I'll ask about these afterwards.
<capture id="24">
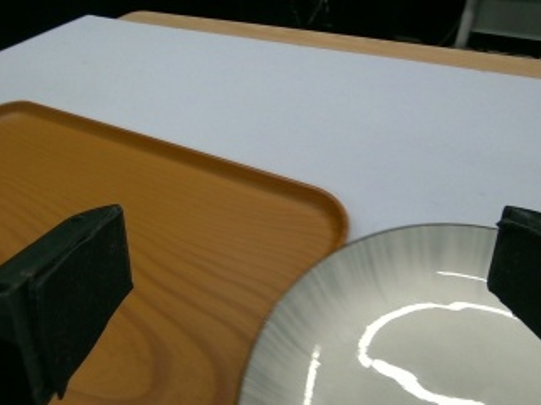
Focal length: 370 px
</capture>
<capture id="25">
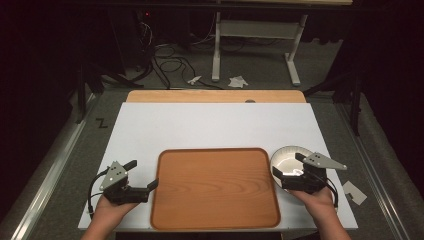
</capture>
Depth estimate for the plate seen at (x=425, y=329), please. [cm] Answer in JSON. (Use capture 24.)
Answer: {"value_cm": 17.3}
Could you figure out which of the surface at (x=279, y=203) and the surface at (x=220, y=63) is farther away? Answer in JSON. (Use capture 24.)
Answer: {"value": "surface at (x=220, y=63)"}
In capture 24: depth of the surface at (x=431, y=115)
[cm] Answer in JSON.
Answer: {"value_cm": 31.0}
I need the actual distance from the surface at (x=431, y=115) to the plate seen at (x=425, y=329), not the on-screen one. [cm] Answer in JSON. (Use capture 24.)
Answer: {"value_cm": 20.3}
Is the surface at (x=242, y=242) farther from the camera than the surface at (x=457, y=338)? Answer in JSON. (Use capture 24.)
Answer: {"value": true}
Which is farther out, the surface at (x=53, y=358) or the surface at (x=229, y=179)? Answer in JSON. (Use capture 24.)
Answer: {"value": "surface at (x=229, y=179)"}
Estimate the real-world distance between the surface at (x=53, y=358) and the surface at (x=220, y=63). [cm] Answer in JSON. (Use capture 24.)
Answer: {"value_cm": 40.7}
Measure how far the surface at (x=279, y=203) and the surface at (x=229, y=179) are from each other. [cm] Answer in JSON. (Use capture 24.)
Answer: {"value_cm": 4.5}
